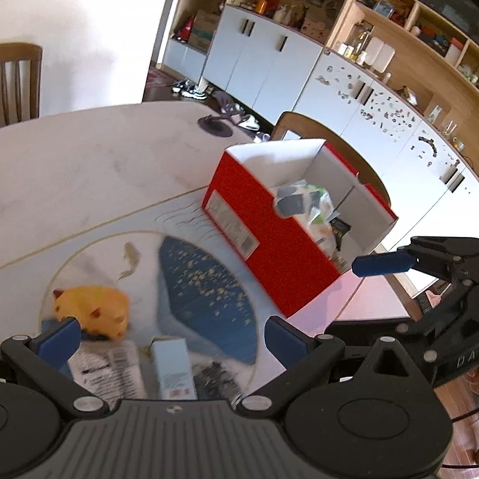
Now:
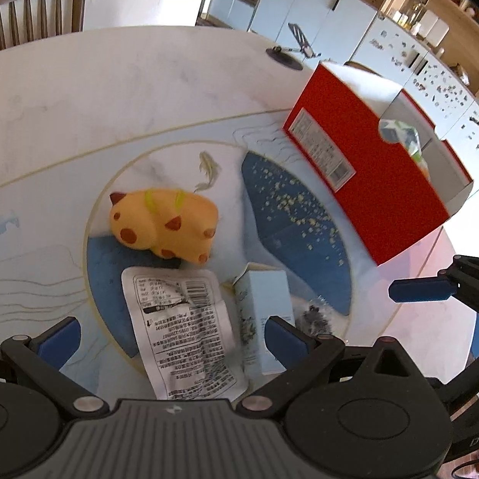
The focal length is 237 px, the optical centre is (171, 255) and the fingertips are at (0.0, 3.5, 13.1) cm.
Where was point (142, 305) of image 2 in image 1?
[80, 369]
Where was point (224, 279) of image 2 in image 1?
[142, 346]
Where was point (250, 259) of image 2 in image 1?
[161, 330]
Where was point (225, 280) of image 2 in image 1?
[143, 346]
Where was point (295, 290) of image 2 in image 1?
[201, 350]
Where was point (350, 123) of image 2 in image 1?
[251, 203]
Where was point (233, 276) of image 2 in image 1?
[148, 343]
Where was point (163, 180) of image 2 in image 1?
[95, 272]
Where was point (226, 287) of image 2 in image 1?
[143, 352]
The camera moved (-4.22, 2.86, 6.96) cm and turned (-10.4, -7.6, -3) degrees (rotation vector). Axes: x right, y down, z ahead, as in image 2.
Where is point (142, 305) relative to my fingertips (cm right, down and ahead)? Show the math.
Match in image 1: (80, 369)
Lens distortion: too large to triangulate
Depth ≈ 14.0 cm
Right of the camera ≈ -1.8 cm
Down from the camera ≈ 3.1 cm
Offset = (right, down, depth) - fingertips = (-1.8, 3.1, 14.0) - (0.0, 3.5, 13.1) = (-1.8, -0.4, 0.9) cm
Would the fingertips close on that exact spot? maybe
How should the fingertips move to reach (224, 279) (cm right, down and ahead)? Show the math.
Match in image 1: (142, 346)
Lens distortion: too large to triangulate
Depth ≈ 16.6 cm
Right of the camera = (x - centre x) × depth / focal length = (224 - 171) × 16.6 / 237 = 3.7 cm
Down from the camera = (y - centre y) × depth / focal length = (279 - 255) × 16.6 / 237 = 1.7 cm
Offset = (right, down, depth) - fingertips = (3.7, 1.7, 16.6) - (0.0, 3.5, 13.1) = (3.7, -1.8, 3.5) cm
Would the fingertips close on that exact spot? no
